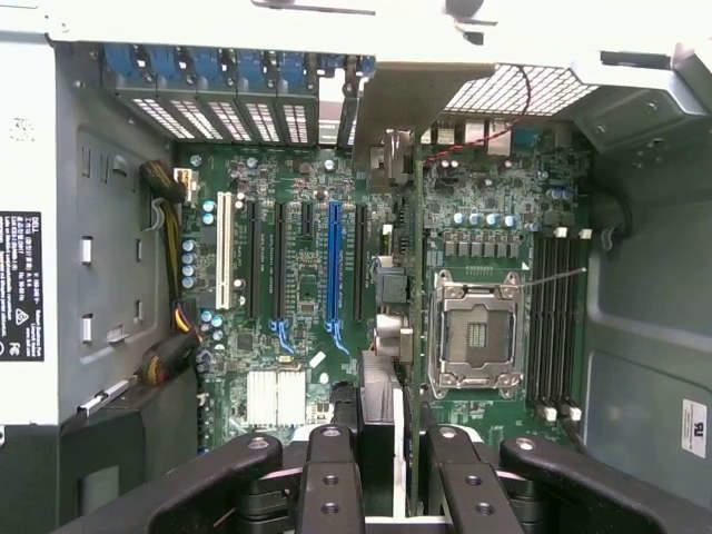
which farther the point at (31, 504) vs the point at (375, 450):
point at (31, 504)
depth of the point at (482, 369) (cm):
34.9
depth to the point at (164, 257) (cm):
31.7
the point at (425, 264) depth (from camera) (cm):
34.4
